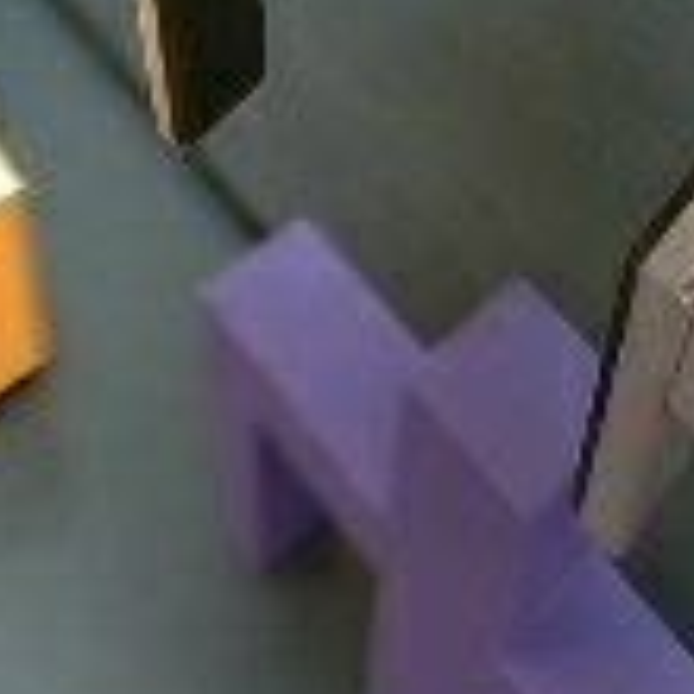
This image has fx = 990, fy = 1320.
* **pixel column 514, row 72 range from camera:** 28.2 cm.
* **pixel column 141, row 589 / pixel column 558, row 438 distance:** 13.7 cm.
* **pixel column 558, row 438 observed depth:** 16.7 cm.
